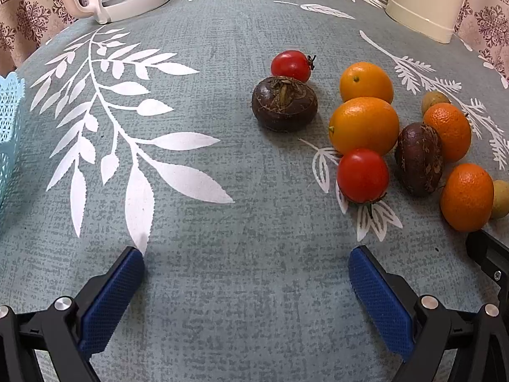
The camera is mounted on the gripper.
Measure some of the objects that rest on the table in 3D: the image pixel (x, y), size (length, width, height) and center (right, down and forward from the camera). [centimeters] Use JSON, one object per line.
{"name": "red cherry tomato", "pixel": [363, 177], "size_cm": [2.6, 2.2, 2.3], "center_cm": [5.4, -0.4, 12.2]}

